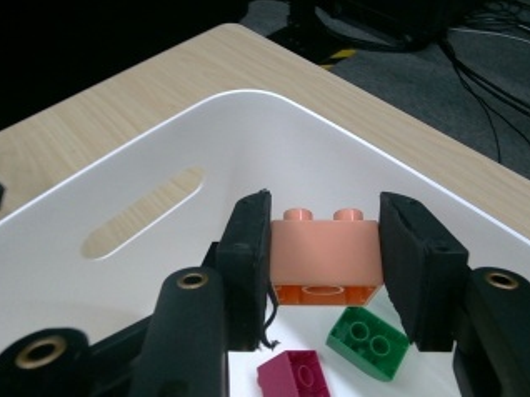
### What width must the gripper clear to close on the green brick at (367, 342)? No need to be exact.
47 mm

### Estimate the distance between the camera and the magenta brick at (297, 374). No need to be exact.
232 mm

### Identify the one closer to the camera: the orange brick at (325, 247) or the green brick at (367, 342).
the orange brick

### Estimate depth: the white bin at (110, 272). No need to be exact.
219 mm

